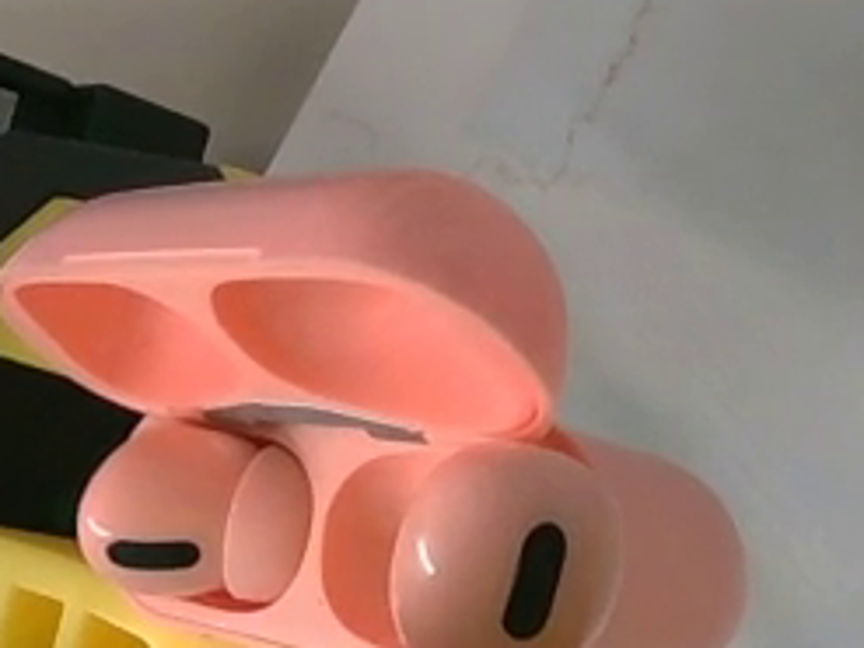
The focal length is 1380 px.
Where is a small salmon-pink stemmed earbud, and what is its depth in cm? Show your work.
Position in the image: (194, 509)
Opposite edges: (86, 494), (307, 531)
Size in the image = √((307 − 86)² + (531 − 494)²) = 224 px
Actual size ≈ 1.9 cm
Depth = focal length × actual size / size in the image = 1380 × 1.9 / 224 = 11.7 cm
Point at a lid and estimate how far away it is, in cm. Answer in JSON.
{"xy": [379, 299], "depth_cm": 9.8}
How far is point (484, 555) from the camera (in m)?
0.090
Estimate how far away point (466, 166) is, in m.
0.504
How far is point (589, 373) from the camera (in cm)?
41.0
